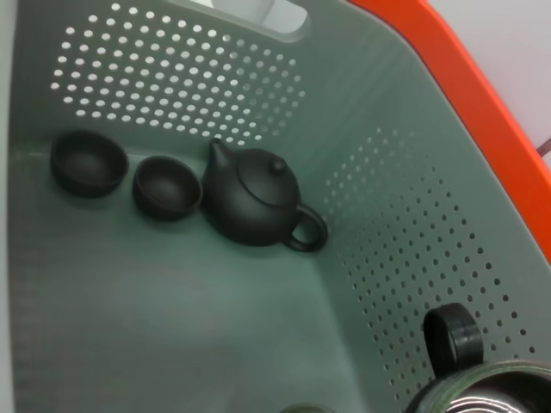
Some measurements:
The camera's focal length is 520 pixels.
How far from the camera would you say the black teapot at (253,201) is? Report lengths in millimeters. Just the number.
361

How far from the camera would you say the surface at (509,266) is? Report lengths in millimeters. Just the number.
282

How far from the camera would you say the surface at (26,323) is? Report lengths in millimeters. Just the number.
277

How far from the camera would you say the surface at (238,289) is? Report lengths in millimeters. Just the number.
361

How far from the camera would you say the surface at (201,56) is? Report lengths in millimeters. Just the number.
336

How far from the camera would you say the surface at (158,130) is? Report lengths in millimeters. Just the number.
375

